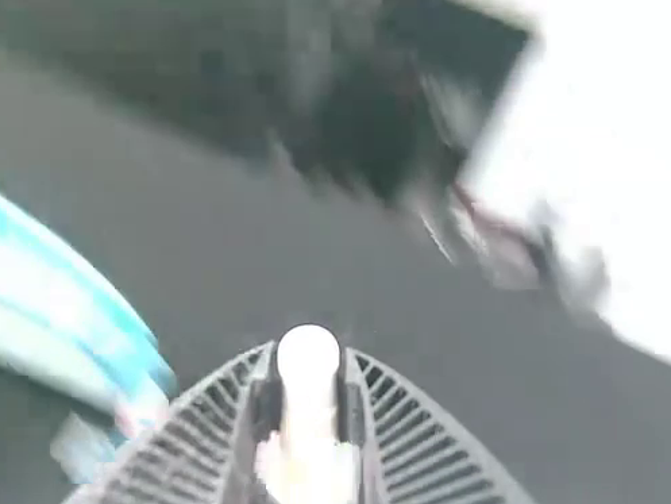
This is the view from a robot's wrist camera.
Does the spot at (197, 469) lie farther from the camera than the white pen at (309, 443)? no
the depth at the spot at (582, 495)? about 399 mm
What's nearer the camera in this picture, the spot at (435, 451) or the spot at (416, 257)? the spot at (435, 451)
Less than 300 mm between the lens and the spot at (612, 484)? no
Tell me how far into the scene the spot at (641, 26) sits, measured from the camera. about 1144 mm
Camera-to-spot at (440, 62) range? about 1304 mm
